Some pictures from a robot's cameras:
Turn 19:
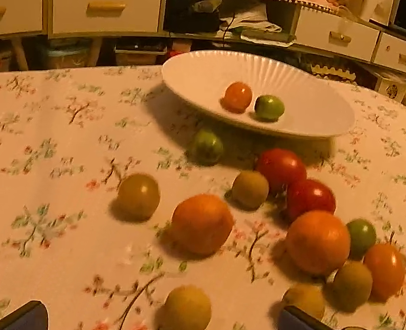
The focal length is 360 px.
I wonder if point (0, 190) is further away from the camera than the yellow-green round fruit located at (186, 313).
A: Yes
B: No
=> A: Yes
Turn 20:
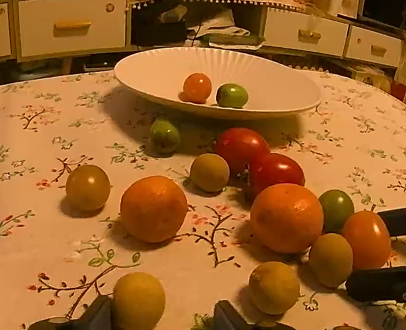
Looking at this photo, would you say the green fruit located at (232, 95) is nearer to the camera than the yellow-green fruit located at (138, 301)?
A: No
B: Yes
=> A: No
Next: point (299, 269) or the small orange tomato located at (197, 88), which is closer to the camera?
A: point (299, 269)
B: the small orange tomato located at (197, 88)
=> A: point (299, 269)
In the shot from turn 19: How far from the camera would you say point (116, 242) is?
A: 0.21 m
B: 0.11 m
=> A: 0.21 m
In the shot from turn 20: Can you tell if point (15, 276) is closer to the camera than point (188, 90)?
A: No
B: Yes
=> B: Yes
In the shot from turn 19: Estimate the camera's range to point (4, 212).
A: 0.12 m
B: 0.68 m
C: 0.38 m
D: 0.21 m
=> D: 0.21 m
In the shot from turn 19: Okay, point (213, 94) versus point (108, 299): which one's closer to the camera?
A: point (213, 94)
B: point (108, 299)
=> B: point (108, 299)
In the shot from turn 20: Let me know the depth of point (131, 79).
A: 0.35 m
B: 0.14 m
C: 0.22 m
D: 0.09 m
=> A: 0.35 m
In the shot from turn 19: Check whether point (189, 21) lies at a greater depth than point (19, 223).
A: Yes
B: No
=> A: Yes
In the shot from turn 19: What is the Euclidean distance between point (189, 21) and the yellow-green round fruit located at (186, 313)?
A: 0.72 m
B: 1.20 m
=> B: 1.20 m
